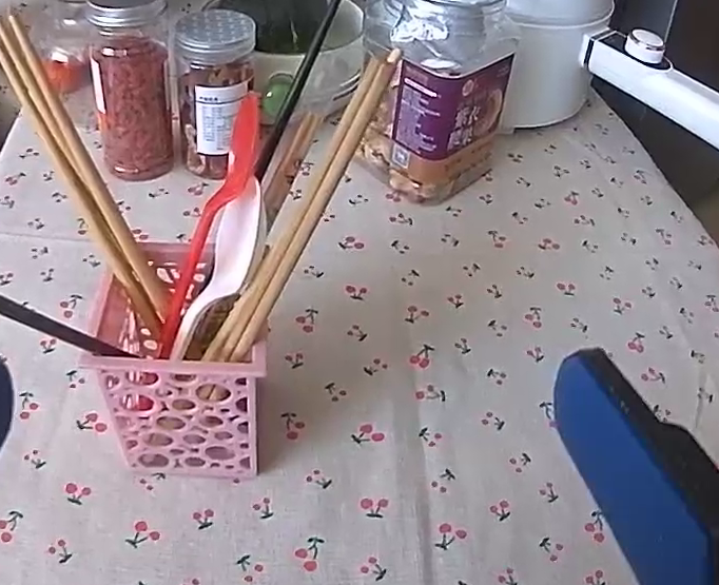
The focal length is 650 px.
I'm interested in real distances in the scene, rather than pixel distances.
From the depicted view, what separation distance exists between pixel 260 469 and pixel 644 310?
28.4 cm

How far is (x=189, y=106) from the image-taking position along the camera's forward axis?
1.455 ft

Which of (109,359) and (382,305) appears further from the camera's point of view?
(382,305)

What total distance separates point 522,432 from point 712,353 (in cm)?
16.4

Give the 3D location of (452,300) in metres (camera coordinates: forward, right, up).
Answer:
(0.431, 0.062, -0.006)

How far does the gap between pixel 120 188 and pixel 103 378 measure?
25.2 centimetres

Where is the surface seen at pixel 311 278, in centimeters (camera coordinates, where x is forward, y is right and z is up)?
(43.0, -3.2, 0.9)

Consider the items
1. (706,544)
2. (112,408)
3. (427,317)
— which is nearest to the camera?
(706,544)

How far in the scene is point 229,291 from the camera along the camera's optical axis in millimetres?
272

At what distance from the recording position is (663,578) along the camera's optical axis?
0.08 m

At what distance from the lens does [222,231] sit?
0.883ft

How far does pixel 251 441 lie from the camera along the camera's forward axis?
0.30 meters

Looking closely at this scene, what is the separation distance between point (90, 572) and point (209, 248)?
17.0cm

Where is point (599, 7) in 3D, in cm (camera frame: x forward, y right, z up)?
(48.8, 21.2, 23.1)

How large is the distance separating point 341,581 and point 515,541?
3.54 inches

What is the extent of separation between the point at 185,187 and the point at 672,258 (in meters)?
0.39

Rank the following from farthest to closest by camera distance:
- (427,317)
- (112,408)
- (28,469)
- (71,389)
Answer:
(427,317)
(71,389)
(28,469)
(112,408)

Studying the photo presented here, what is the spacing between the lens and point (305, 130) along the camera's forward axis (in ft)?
0.92

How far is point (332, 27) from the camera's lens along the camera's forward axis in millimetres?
540

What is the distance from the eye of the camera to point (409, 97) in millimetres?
437

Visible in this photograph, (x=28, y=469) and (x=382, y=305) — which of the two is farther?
(x=382, y=305)

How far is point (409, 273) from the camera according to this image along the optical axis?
1.451 ft
